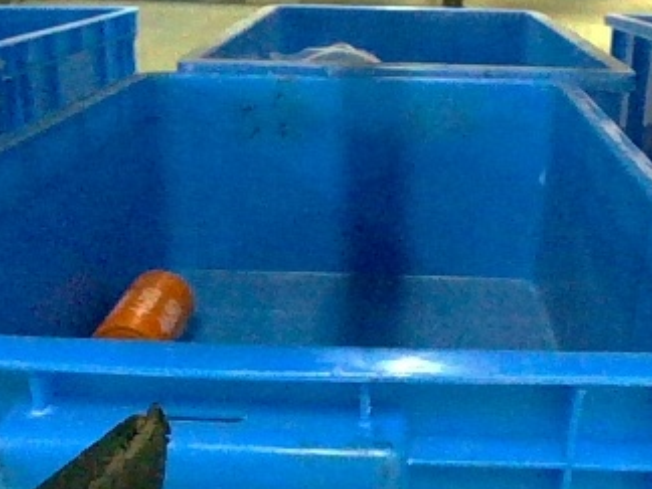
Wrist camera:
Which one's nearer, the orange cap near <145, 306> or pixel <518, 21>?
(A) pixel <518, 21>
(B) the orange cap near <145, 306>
B
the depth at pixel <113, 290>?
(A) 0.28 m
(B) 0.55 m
B
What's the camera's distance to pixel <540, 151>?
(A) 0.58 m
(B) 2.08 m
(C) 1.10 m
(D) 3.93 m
A
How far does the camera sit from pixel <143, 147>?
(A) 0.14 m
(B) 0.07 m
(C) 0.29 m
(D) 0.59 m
D
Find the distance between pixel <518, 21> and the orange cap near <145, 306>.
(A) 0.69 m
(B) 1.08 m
A
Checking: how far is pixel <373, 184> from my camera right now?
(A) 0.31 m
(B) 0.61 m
B
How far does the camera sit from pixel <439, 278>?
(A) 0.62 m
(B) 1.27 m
A
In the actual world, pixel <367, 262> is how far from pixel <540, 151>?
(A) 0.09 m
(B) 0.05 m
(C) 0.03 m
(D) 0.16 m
D
